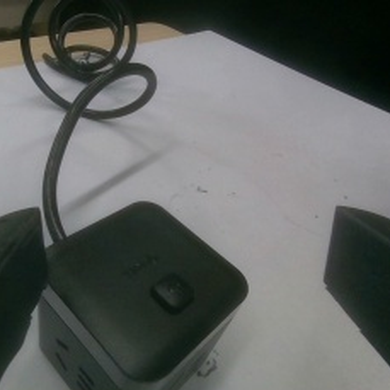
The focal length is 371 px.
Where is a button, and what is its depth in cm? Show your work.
Pixel: (173, 295)
Endpoints: (161, 279), (184, 307)
Apparent size = sqrt((184 - 161)^2 + (307 - 279)^2) = 36 px
Actual size ≈ 1.2 cm
Depth = focal length * actual size / apparent size = 371 * 1.2 / 36 = 12.4 cm
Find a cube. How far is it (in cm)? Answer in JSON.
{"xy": [147, 285], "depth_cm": 12.7}
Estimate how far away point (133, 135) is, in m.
0.30
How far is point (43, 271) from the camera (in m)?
0.11
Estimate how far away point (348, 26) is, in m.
0.58
